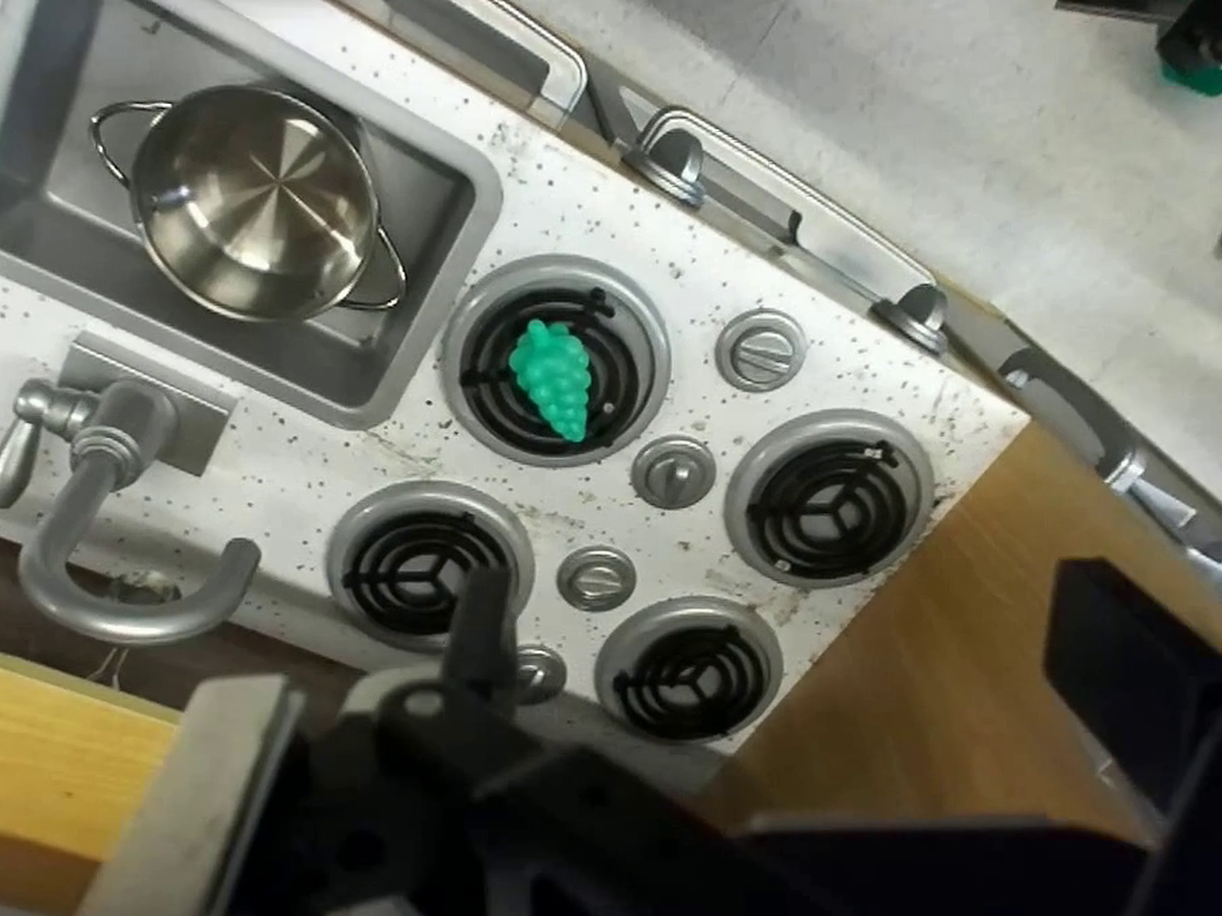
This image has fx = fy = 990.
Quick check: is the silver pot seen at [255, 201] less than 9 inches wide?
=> Yes
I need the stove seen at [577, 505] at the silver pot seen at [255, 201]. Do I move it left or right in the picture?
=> Left
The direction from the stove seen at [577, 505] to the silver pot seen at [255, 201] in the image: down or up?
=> Up
